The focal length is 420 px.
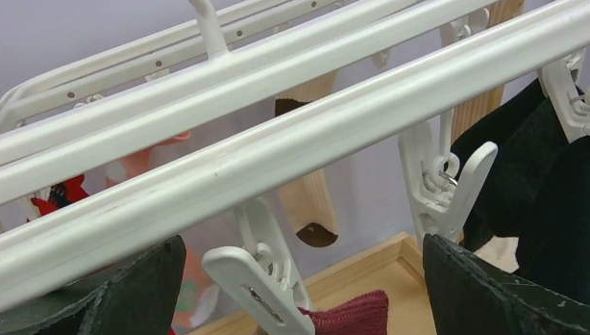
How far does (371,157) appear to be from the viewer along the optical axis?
2.294ft

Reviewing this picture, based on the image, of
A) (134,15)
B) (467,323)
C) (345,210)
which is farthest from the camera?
(345,210)

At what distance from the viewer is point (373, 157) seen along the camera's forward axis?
27.58 inches

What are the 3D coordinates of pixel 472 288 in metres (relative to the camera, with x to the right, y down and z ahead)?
(0.045, 0.031, 0.103)

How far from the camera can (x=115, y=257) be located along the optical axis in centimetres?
11.3

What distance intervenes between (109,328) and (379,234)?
728mm

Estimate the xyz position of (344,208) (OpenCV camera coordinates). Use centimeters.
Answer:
(8.6, 7.2, 71.8)

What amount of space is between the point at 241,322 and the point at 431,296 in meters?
0.530

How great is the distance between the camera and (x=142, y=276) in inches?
4.36

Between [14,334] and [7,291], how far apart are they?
0.172 ft

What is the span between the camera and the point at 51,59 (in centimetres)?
43.5

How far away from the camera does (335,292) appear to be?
673 millimetres

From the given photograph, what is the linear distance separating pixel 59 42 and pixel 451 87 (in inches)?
16.91

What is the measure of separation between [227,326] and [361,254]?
243 millimetres

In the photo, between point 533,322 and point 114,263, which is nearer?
point 533,322

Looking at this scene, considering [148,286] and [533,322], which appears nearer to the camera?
[533,322]

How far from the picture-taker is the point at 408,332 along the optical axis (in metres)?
0.600

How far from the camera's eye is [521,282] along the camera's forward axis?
0.315ft

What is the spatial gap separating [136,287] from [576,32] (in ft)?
0.552

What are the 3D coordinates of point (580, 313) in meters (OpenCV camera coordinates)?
(0.055, 0.028, 0.076)

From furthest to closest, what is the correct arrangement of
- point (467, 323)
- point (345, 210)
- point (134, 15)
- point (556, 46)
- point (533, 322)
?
point (345, 210) → point (134, 15) → point (556, 46) → point (467, 323) → point (533, 322)

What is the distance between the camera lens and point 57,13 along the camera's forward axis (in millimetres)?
424

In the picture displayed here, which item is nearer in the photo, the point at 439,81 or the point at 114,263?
the point at 114,263
